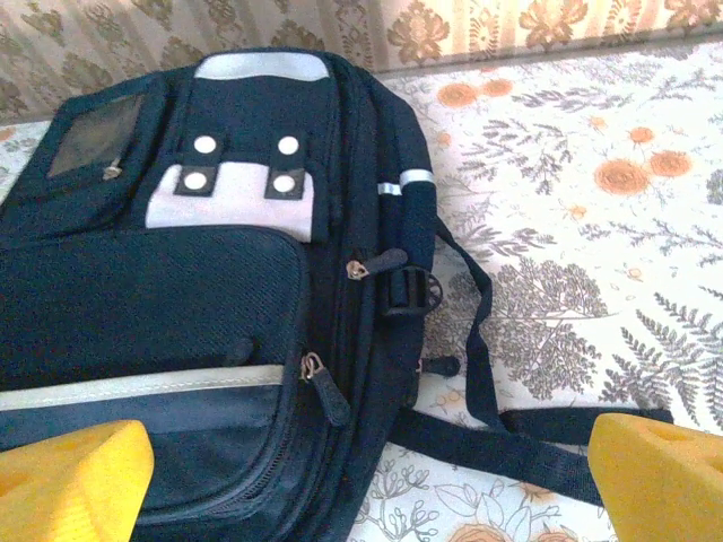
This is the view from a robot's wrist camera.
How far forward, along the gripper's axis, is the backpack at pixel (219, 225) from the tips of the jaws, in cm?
19.0
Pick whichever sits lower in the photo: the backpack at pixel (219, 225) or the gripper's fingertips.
the gripper's fingertips
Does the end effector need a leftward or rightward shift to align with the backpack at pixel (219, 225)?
left
